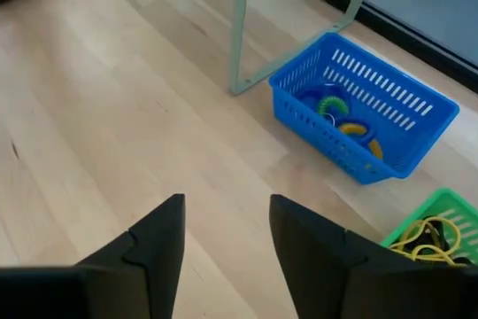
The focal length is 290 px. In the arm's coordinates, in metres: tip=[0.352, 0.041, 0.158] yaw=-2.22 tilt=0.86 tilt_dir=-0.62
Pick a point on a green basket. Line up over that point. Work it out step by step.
Green basket: at (431, 232)
Going straight down, the gripper lands at: (223, 270)
Error right in the picture ≈ 0.169 m
Error up in the picture ≈ 0.023 m
Picture right, in the arm's axes = (cos(yaw), sin(yaw)) = (cos(-2.22), sin(-2.22)) = (-0.605, -0.797)
Picture up, in the arm's axes = (-sin(yaw), cos(yaw)) = (0.797, -0.605)
Move = error right × picture right + error up × picture up = 0.169 × (-0.605, -0.797) + 0.023 × (0.797, -0.605) = (-0.084, -0.149) m
New position = tip + move = (0.352, 0.041) + (-0.084, -0.149) = (0.268, -0.108) m
Length of the move = √((-0.084)² + (-0.149)²) = 0.171 m
Lined up to begin with (within 0.02 m)? 0.171 ≥ 0.02, so no
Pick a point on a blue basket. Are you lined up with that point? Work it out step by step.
Blue basket: at (366, 105)
Going straight down, the gripper lands at: (223, 270)
Error right in the picture ≈ 0.175 m
Error up in the picture ≈ 0.182 m
Picture right, in the arm's axes = (cos(yaw), sin(yaw)) = (cos(-2.22), sin(-2.22)) = (-0.605, -0.797)
Picture up, in the arm's axes = (-sin(yaw), cos(yaw)) = (0.797, -0.605)
Move = error right × picture right + error up × picture up = 0.175 × (-0.605, -0.797) + 0.182 × (0.797, -0.605) = (0.039, -0.250) m
New position = tip + move = (0.352, 0.041) + (0.039, -0.250) = (0.391, -0.209) m
Length of the move = √(0.039² + (-0.250)²) = 0.253 m
Lined up (within 0.02 m)? 0.253 ≥ 0.02, so no
